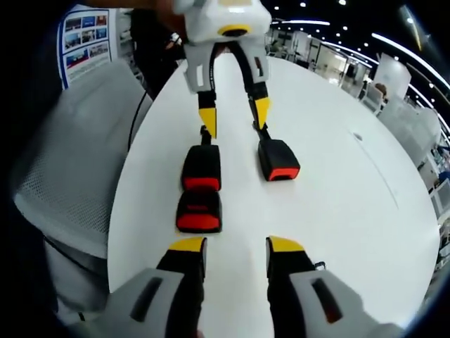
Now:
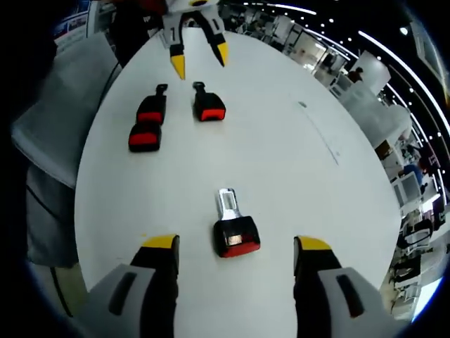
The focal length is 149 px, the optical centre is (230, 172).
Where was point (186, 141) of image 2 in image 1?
[256, 214]
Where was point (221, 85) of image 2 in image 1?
[277, 123]
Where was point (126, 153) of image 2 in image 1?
[173, 233]
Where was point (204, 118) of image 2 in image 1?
[274, 177]
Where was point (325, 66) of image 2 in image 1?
[349, 78]
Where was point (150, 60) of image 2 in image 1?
[183, 90]
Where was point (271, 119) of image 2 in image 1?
[338, 165]
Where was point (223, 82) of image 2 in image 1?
[278, 119]
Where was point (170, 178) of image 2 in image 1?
[241, 270]
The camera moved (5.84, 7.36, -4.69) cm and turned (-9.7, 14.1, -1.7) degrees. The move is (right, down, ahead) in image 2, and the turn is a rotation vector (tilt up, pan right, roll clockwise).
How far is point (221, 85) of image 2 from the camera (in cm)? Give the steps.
Same point in image 1: (277, 123)
Lens distortion: too large to triangulate
Depth by eye ≈ 35.4 cm
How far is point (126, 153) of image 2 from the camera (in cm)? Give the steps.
Same point in image 1: (173, 233)
Lens distortion: too large to triangulate
Depth by eye ≈ 19.4 cm
